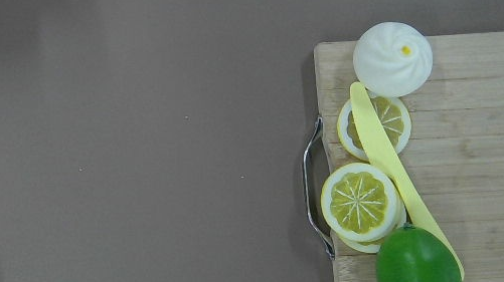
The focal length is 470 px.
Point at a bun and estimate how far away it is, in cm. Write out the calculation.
Pixel: (392, 57)
Edge pixels: (393, 22), (393, 97)
Size in pixels = 97 - 22 = 75 px
Real size ≈ 5.8 cm
Depth = focal length · real size / size in pixels = 470 · 5.8 / 75 = 36.3 cm
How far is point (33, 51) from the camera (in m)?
0.418
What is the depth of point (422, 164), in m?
0.377
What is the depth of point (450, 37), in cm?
39.0
